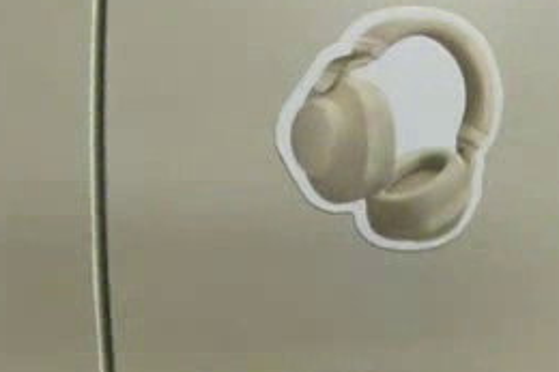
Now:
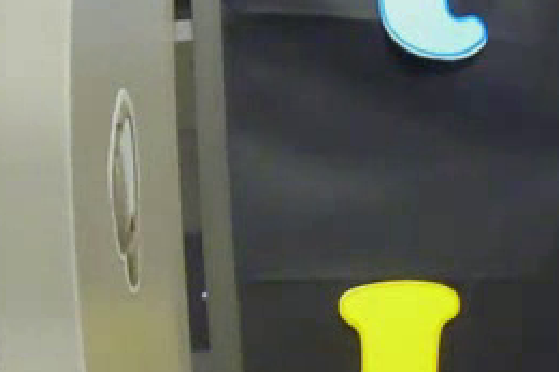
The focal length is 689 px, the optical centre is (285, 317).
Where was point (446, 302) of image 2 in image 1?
out of view
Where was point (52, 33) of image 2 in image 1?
moved
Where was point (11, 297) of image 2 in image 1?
moved
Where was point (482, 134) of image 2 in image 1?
out of view
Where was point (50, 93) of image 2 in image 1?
moved
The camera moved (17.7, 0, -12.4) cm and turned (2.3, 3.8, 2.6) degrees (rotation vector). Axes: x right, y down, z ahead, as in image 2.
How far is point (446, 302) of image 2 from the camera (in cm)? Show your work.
Same point in image 1: out of view, so can't triangulate
Depth by eye ~ 87.2 cm
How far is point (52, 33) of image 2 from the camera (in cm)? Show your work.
Same point in image 1: it moved, so can't triangulate
Depth by eye ~ 10.7 cm
